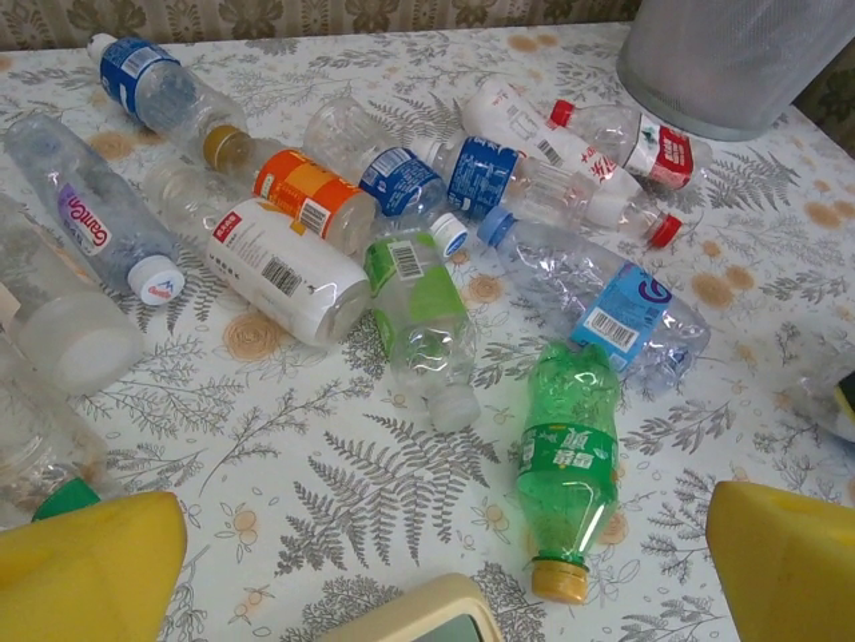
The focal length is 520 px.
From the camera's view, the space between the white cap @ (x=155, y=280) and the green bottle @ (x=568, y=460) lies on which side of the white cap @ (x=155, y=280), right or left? right
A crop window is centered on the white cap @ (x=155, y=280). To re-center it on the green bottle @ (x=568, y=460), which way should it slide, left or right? right
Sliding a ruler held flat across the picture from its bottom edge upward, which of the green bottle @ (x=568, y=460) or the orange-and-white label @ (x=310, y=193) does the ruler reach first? the green bottle
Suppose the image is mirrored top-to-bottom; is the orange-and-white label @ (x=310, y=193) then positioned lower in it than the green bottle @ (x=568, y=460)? yes
